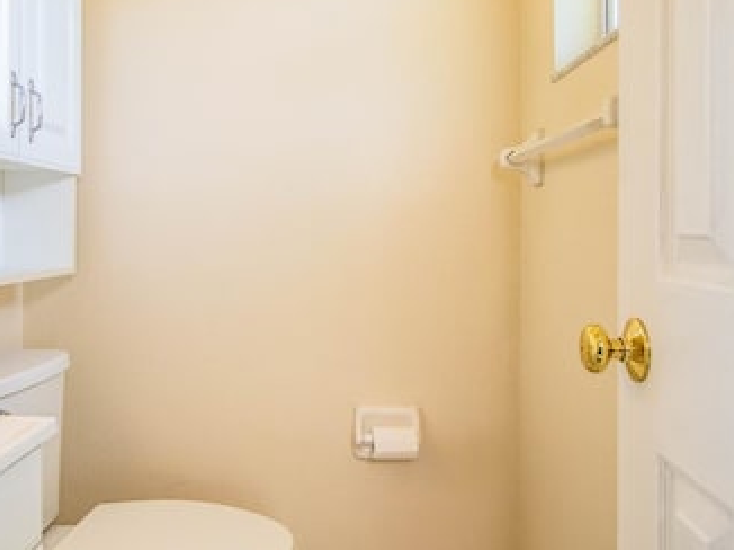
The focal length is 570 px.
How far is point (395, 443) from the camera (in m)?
1.44
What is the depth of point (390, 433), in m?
1.48
